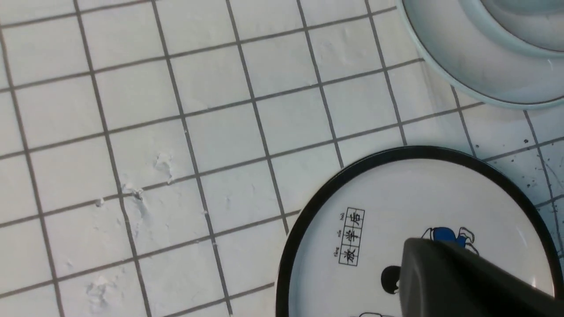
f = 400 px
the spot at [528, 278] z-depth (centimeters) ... 26
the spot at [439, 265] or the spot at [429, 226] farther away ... spot at [429, 226]
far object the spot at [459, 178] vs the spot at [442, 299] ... spot at [459, 178]
